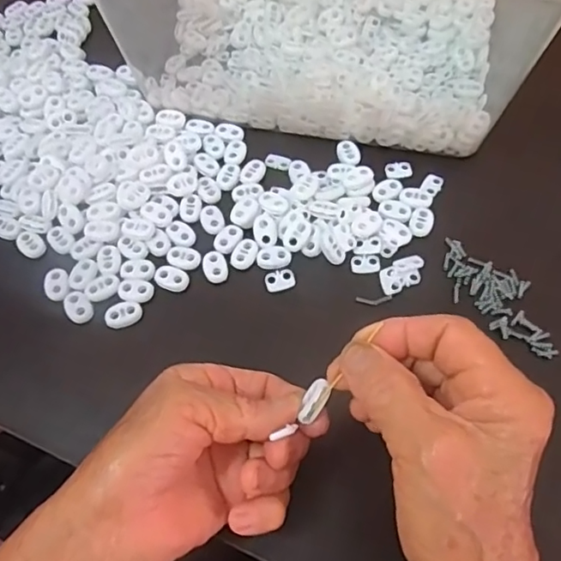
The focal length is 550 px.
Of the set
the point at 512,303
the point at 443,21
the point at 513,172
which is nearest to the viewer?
the point at 512,303

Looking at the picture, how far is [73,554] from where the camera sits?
0.724 feet

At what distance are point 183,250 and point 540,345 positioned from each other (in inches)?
9.05

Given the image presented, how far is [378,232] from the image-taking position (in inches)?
14.31

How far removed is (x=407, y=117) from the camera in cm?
38.8

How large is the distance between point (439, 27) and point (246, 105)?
178 mm

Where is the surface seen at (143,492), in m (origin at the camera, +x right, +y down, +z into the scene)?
(-0.056, 0.087, 0.224)

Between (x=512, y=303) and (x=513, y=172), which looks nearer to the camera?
(x=512, y=303)

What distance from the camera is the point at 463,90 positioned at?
426mm

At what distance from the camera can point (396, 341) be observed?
0.236m

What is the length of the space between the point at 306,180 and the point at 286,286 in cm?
8.1

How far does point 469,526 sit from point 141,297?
23.2cm

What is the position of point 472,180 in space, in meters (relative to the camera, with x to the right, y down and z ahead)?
(0.137, -0.071, 0.391)

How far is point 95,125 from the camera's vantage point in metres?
0.404

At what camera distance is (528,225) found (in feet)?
1.228

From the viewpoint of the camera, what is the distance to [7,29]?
480 millimetres

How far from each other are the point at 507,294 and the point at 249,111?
0.744ft

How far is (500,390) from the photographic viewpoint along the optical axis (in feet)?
0.669

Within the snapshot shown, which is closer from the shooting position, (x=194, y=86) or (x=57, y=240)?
(x=57, y=240)

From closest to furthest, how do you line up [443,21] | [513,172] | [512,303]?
[512,303], [513,172], [443,21]

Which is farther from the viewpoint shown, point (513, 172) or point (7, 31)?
point (7, 31)

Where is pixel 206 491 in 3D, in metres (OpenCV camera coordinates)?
(-0.034, 0.096, 0.251)

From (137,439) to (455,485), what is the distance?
0.127 m
